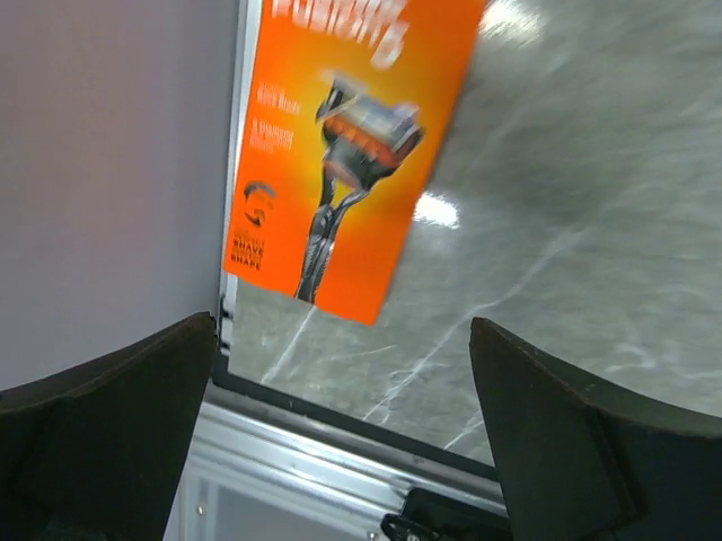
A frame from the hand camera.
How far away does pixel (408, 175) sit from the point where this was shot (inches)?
Somewhere near 9 inches.

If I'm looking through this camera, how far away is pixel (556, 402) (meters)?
Close to 0.08 meters.

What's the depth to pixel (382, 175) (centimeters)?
Estimated at 23 centimeters.

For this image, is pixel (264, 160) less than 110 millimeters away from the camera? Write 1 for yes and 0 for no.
0

